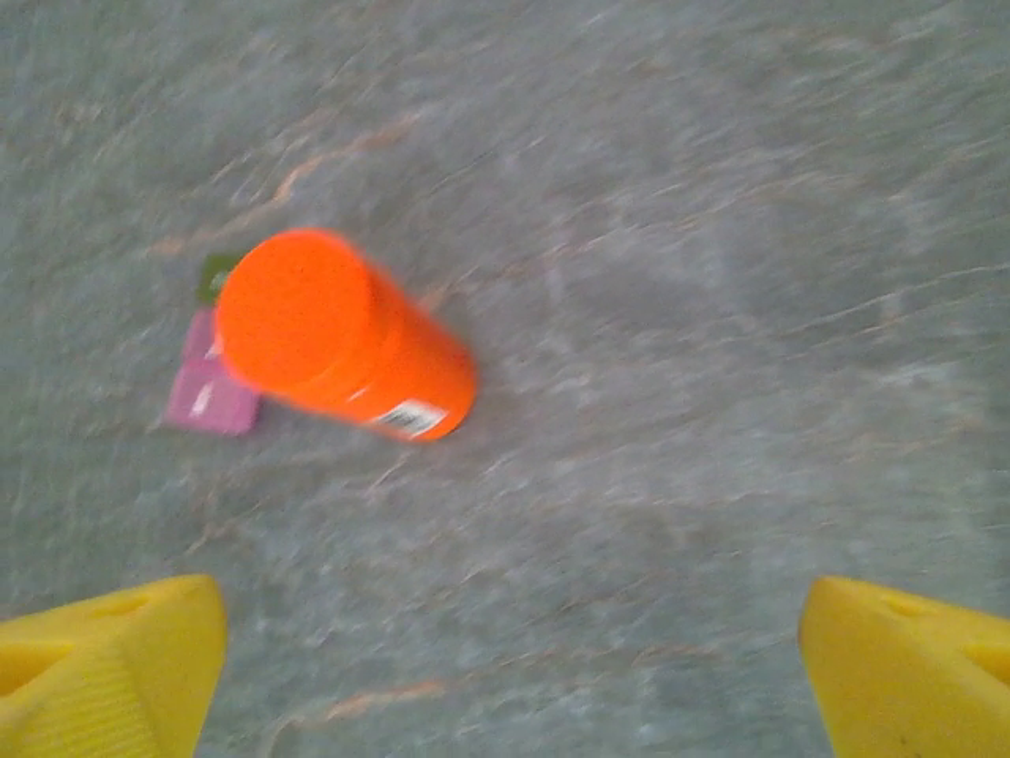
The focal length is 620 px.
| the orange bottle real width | 5 centimeters |
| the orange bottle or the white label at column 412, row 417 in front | the orange bottle |
